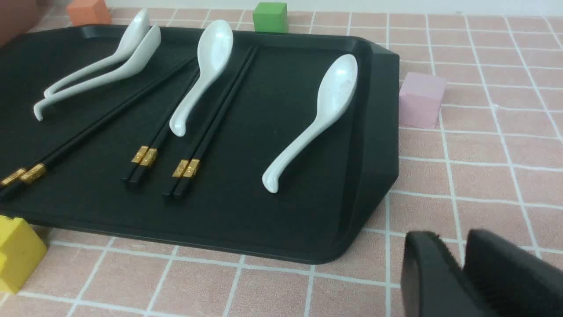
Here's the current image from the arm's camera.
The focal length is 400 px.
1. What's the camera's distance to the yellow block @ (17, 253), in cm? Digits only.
26.3
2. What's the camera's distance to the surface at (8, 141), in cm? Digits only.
37.1
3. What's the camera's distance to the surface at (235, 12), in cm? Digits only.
55.1
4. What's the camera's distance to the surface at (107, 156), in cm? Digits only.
35.3
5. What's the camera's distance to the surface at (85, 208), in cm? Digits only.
31.1
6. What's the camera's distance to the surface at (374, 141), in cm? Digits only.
32.0
